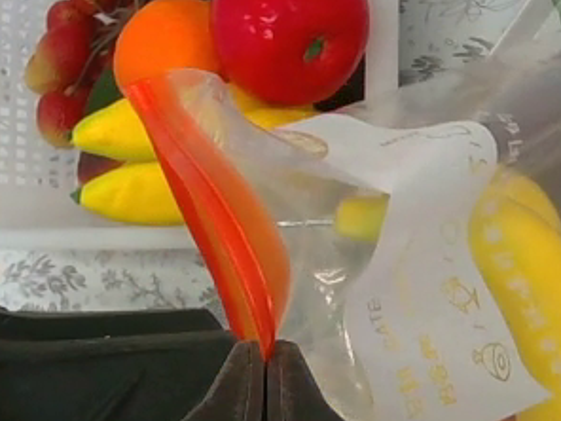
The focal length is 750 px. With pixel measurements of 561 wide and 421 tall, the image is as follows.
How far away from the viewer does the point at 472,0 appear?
461 millimetres

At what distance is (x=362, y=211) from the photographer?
20.4 cm

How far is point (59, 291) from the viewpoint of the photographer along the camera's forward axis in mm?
635

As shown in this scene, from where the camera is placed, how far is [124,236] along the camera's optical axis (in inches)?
18.07

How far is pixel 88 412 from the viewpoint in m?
0.23

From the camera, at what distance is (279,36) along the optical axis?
0.34m

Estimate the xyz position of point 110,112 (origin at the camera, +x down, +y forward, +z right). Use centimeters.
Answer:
(-4.6, 36.1, -8.1)

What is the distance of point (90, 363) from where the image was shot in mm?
230

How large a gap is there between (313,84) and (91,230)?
7.63 inches

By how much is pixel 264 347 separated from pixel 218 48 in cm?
25.5

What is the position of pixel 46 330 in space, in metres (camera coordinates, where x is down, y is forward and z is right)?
(0.042, 0.255, -0.081)

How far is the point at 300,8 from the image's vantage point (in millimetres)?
340
